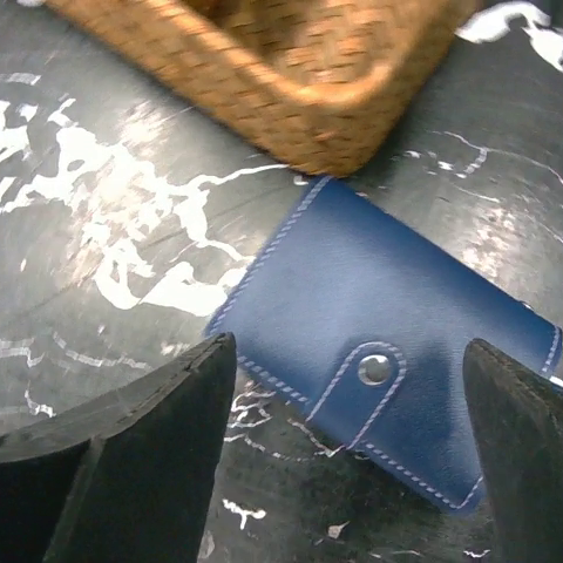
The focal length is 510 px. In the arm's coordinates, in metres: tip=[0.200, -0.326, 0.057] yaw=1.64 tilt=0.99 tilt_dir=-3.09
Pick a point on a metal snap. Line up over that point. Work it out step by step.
Metal snap: at (375, 371)
Spot straight below the gripper: (346, 346)
Gap right in the image ≈ 0.009 m
Gap up in the image ≈ -0.009 m
Image right, in the arm's axes = (cos(yaw), sin(yaw)) = (cos(1.64), sin(1.64)) = (-0.069, 0.998)
Image up, in the arm's axes = (-sin(yaw), cos(yaw)) = (-0.998, -0.069)
Move = gap right · image right + gap up · image up = 0.009 · (-0.069, 0.998) + (-0.009) · (-0.998, -0.069) = (0.008, 0.010) m
New position = tip + move = (0.200, -0.326) + (0.008, 0.010) = (0.208, -0.316) m
Distance to move = √(0.008² + 0.010²) = 0.013 m
Already lined up (within 0.02 m)? 0.013 < 0.02, so yes
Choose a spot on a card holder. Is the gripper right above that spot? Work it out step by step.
Card holder: at (384, 317)
Spot straight below the gripper: (346, 346)
Gap right in the image ≈ 0.013 m
Gap up in the image ≈ 0.009 m
Image right, in the arm's axes = (cos(yaw), sin(yaw)) = (cos(1.64), sin(1.64)) = (-0.069, 0.998)
Image up, in the arm's axes = (-sin(yaw), cos(yaw)) = (-0.998, -0.069)
Move = gap right · image right + gap up · image up = 0.013 · (-0.069, 0.998) + 0.009 · (-0.998, -0.069) = (-0.010, 0.012) m
New position = tip + move = (0.200, -0.326) + (-0.010, 0.012) = (0.190, -0.314) m
Distance to move = √((-0.010)² + 0.012²) = 0.016 m
Lined up (within 0.02 m)? 0.016 < 0.02, so yes
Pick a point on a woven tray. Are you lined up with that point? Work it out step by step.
Woven tray: at (313, 70)
Spot straight below the gripper: (346, 346)
Gap right in the image ≈ -0.013 m
Gap up in the image ≈ 0.108 m
Image right, in the arm's axes = (cos(yaw), sin(yaw)) = (cos(1.64), sin(1.64)) = (-0.069, 0.998)
Image up, in the arm's axes = (-sin(yaw), cos(yaw)) = (-0.998, -0.069)
Move = gap right · image right + gap up · image up = -0.013 · (-0.069, 0.998) + 0.108 · (-0.998, -0.069) = (-0.107, -0.020) m
New position = tip + move = (0.200, -0.326) + (-0.107, -0.020) = (0.093, -0.346) m
Distance to move = √((-0.107)² + (-0.020)²) = 0.109 m
Lined up (within 0.02 m)? 0.109 ≥ 0.02, so no
